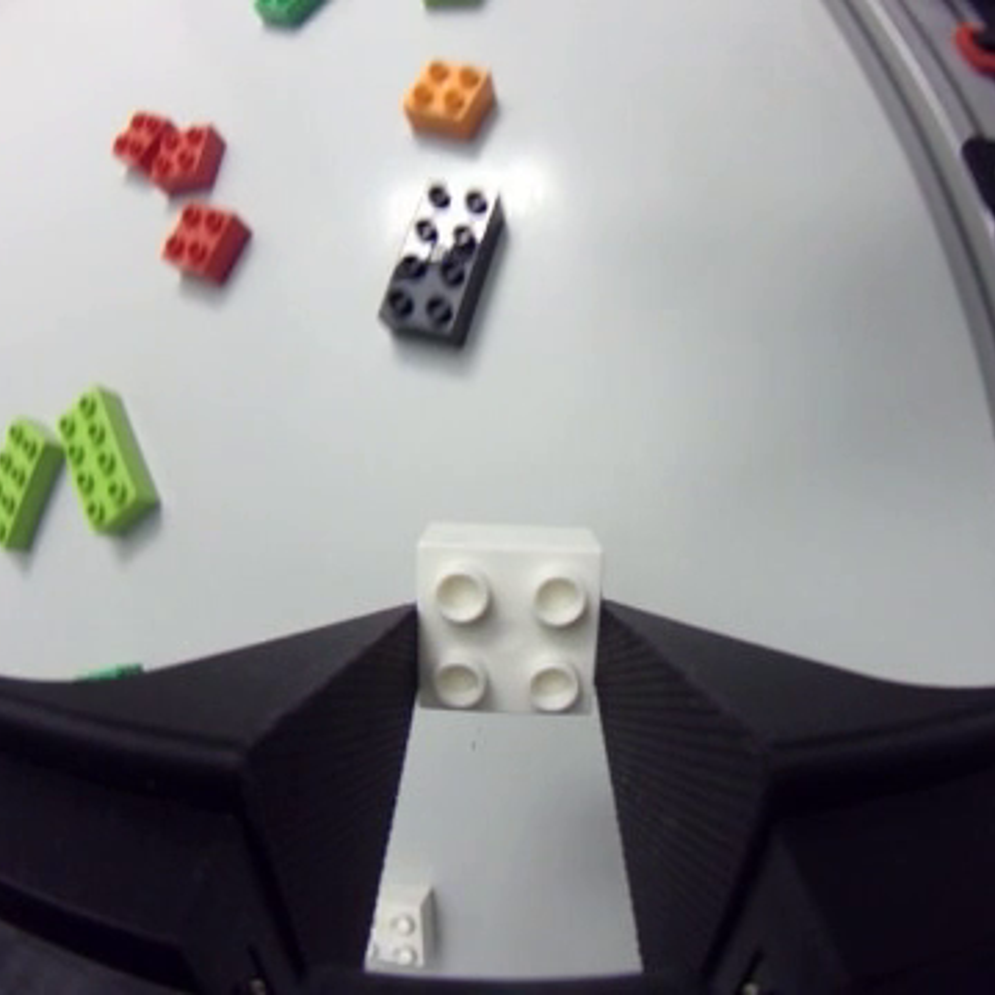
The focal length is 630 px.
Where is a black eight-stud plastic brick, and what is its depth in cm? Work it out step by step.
Pixel: (440, 263)
Edges: (402, 249), (485, 278)
Apparent span = √((485 − 402)² + (278 − 249)²) = 88 px
Real span ≈ 3.5 cm
Distance from the camera = focal length × real span ÷ apparent span = 630 × 3.5 ÷ 88 = 25.1 cm
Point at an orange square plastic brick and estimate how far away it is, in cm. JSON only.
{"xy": [449, 100], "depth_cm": 24.9}
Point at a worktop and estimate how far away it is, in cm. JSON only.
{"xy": [755, 415], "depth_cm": 22.4}
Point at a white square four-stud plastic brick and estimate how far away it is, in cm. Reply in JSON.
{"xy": [509, 623], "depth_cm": 10.3}
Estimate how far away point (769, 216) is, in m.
0.238
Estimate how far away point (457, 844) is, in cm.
21.0
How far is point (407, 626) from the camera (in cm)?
9.4
